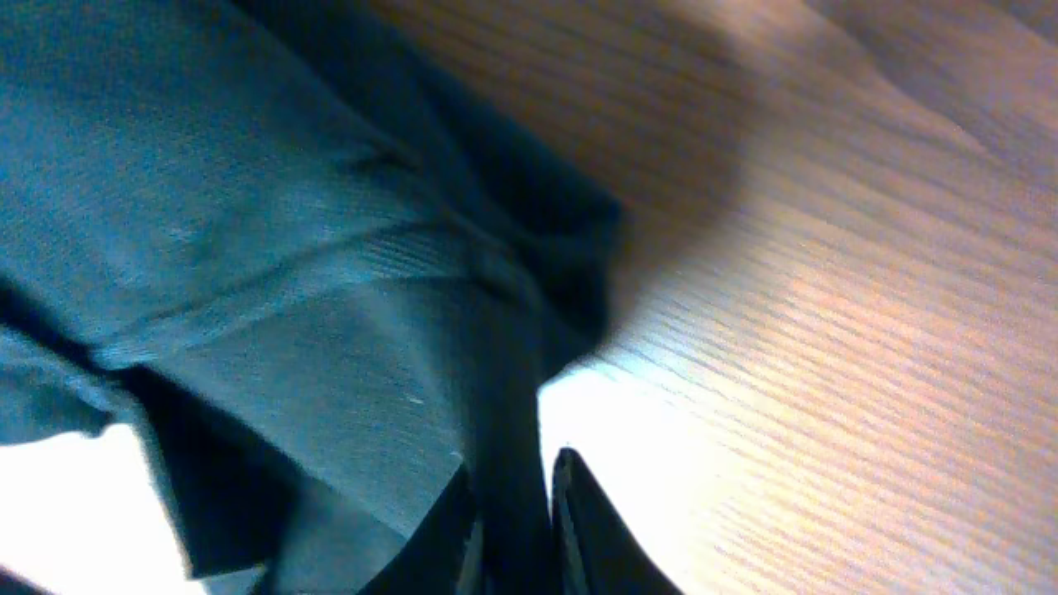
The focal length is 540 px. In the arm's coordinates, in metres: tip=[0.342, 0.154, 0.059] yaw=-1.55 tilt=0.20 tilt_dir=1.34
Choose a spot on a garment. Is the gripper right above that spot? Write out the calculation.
Garment: at (306, 248)
Where the gripper would land: (568, 337)
Offset right in the picture ≈ -0.063 m
Offset up in the picture ≈ 0.028 m
Picture right, in the arm's axes = (cos(yaw), sin(yaw)) = (cos(-1.55), sin(-1.55)) = (0.021, -1.000)
Picture up, in the arm's axes = (-sin(yaw), cos(yaw)) = (1.000, 0.021)
Move = offset right × picture right + offset up × picture up = -0.063 × (0.021, -1.000) + 0.028 × (1.000, 0.021) = (0.027, 0.064) m
Goal = tip + move = (0.342, 0.154) + (0.027, 0.064) = (0.369, 0.218) m
Distance to move = √(0.027² + 0.064²) = 0.069 m
Lined up (within 0.02 m)? 0.069 ≥ 0.02, so no
